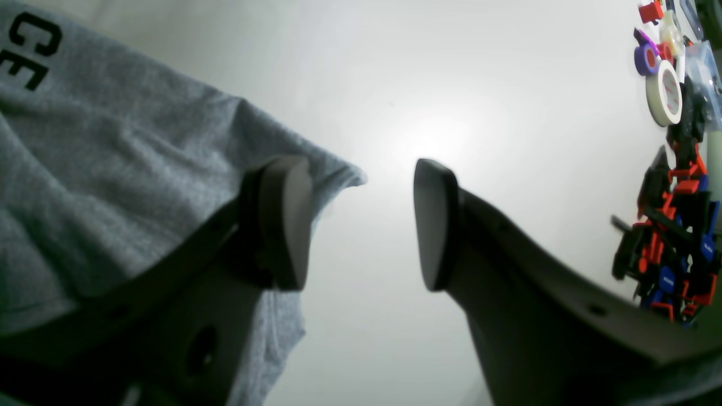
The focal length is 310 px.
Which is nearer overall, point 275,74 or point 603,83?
point 275,74

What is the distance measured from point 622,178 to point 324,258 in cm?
48.2

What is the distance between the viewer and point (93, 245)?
6.50 inches

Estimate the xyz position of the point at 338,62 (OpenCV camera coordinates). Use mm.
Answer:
(-20, -117, 257)

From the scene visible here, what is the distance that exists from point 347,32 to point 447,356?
31.6 centimetres

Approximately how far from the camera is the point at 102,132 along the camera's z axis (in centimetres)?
17.6

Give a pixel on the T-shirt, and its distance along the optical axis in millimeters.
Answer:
[113, 168], 175 millimeters

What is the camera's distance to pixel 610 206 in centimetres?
44.4

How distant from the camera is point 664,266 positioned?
17.55 inches

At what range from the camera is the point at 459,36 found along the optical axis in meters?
0.321

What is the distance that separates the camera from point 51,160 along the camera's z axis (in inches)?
6.49

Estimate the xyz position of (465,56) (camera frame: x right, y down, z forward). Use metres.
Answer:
(0.109, -0.154, 0.324)

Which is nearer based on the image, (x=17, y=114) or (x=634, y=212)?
(x=17, y=114)

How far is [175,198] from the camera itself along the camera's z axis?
189 mm

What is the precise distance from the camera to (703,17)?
0.620 m

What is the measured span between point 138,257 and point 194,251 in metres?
0.135

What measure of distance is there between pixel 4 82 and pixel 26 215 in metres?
0.075

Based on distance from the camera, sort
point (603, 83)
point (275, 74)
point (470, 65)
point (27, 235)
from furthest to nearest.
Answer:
1. point (603, 83)
2. point (470, 65)
3. point (275, 74)
4. point (27, 235)
